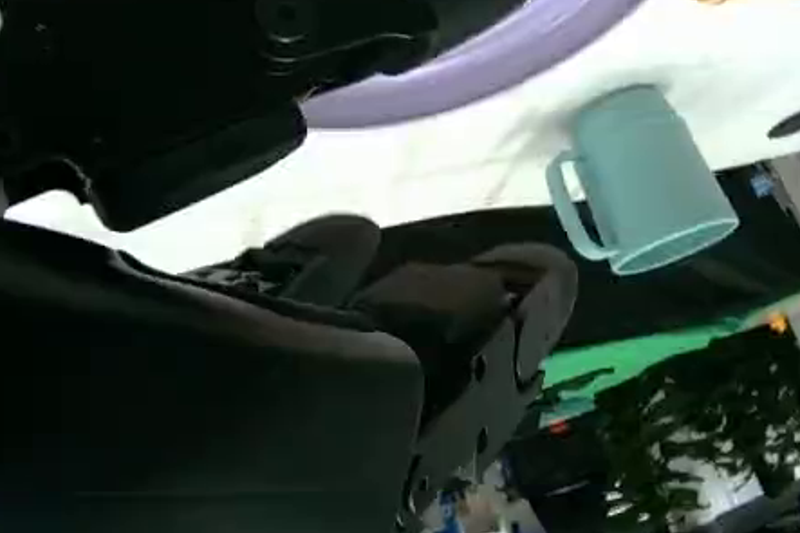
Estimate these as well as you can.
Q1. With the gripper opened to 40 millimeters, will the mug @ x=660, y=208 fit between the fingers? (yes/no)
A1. No

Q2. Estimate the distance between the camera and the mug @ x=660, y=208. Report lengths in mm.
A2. Along the camera's viewing axis, the mug @ x=660, y=208 is 393 millimeters out.

